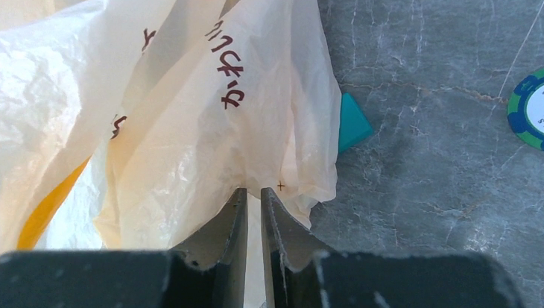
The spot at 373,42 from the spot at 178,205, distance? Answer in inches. 5.7 inches
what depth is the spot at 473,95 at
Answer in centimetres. 16.4 centimetres
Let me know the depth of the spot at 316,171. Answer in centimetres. 15.7 centimetres
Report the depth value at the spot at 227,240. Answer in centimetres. 8.5 centimetres
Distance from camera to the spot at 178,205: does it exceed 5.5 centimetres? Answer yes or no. Yes
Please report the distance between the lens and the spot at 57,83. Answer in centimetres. 11.6 centimetres
